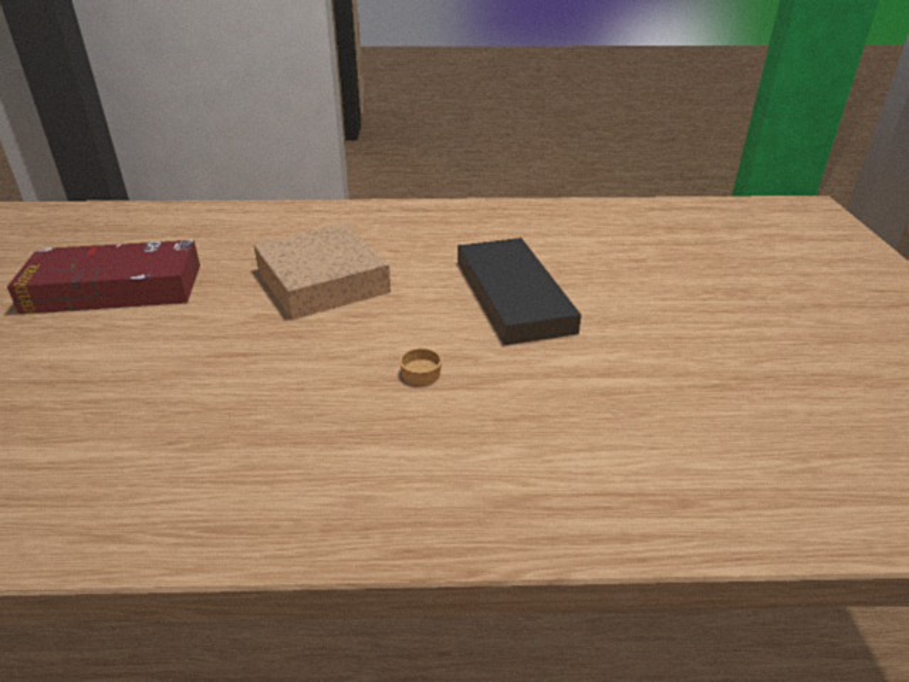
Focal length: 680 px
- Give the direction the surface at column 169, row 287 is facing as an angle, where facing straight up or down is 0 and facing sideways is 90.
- around 90 deg
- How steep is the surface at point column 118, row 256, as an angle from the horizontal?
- around 0 deg
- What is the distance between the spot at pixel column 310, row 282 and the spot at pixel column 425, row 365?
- around 0.131m
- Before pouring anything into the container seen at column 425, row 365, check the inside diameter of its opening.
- around 0.029m
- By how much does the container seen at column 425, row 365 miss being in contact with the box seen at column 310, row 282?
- around 0.104m
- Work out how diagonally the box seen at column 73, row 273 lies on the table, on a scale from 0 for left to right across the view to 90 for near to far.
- around 8 deg
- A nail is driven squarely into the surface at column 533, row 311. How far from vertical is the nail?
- around 0 deg
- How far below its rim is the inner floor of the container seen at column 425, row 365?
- around 0.010m
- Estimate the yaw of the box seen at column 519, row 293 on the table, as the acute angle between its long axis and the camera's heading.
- around 15 deg
